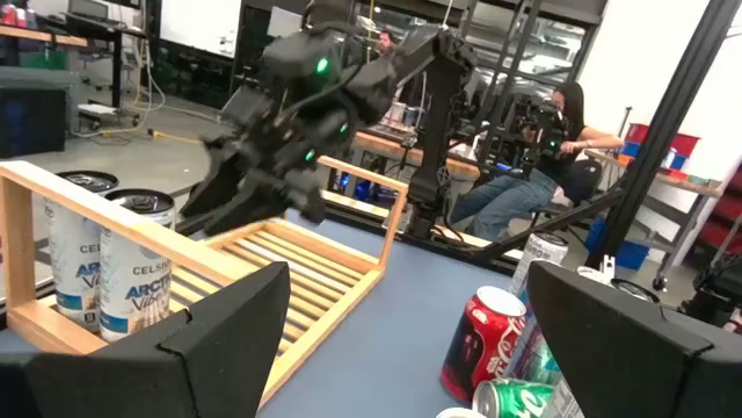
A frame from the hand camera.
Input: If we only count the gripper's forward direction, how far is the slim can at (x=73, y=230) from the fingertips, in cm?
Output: 20 cm
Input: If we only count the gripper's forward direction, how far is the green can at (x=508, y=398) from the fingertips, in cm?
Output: 19 cm
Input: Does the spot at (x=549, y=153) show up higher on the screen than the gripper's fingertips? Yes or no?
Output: yes
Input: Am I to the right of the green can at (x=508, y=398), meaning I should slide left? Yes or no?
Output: no
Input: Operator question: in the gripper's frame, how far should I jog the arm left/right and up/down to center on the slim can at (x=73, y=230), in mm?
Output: 272 mm left; 69 mm down
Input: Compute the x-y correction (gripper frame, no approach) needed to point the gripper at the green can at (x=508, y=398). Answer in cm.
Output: 12 cm right; 25 cm down
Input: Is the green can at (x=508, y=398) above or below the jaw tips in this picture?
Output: below
